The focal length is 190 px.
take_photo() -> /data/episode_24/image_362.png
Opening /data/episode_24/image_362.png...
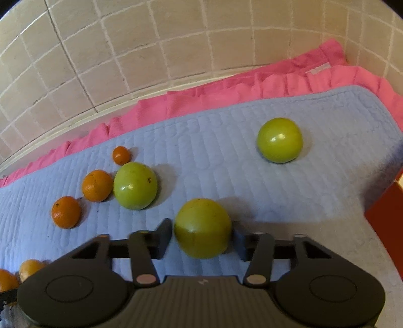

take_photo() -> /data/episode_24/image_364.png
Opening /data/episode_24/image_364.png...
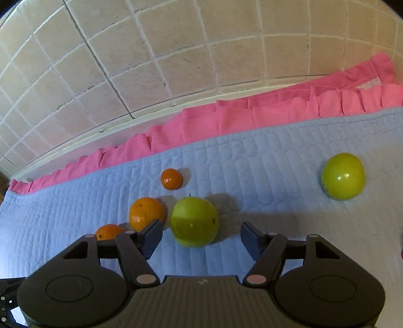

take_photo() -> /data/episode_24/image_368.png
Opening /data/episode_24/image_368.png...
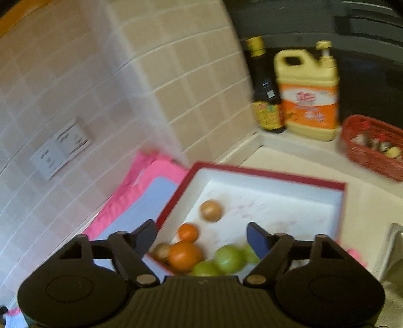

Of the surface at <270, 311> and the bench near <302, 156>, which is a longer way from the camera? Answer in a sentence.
When the surface at <270, 311> and the bench near <302, 156> are compared by camera distance, the farther is the bench near <302, 156>.

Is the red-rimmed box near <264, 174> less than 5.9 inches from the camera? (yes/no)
No

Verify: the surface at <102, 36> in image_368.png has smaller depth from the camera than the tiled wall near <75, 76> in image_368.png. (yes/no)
Yes

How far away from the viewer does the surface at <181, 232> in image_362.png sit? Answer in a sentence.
From where the picture was taken, the surface at <181, 232> in image_362.png is about 4.9 inches away.

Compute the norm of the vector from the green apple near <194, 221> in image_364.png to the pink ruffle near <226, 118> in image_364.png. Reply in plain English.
Straight-line distance, the green apple near <194, 221> in image_364.png to the pink ruffle near <226, 118> in image_364.png: 6.2 inches.

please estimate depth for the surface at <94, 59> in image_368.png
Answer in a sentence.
The camera is separated from the surface at <94, 59> in image_368.png by 14.4 inches.

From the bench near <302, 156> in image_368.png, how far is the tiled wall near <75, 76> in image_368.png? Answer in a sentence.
As the crow flies, the bench near <302, 156> in image_368.png to the tiled wall near <75, 76> in image_368.png is 25.0 inches.

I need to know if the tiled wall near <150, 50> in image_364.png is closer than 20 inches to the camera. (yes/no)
Yes

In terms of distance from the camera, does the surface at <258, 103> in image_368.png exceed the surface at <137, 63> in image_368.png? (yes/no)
Yes

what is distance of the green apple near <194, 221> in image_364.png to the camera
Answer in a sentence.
The estimated depth of the green apple near <194, 221> in image_364.png from the camera is 6.4 inches.

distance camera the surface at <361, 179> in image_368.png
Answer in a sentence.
The picture puts the surface at <361, 179> in image_368.png at a depth of 12.8 inches.

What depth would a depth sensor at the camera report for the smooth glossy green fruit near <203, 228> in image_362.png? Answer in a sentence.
The smooth glossy green fruit near <203, 228> in image_362.png sits 4.7 inches from the camera.

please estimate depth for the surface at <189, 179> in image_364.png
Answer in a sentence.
The distance between the lens and the surface at <189, 179> in image_364.png is 8.9 inches.

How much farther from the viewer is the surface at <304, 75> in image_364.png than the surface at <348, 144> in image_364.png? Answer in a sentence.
Along the viewing axis, the surface at <304, 75> in image_364.png lies beyond the surface at <348, 144> in image_364.png by 1.8 inches.

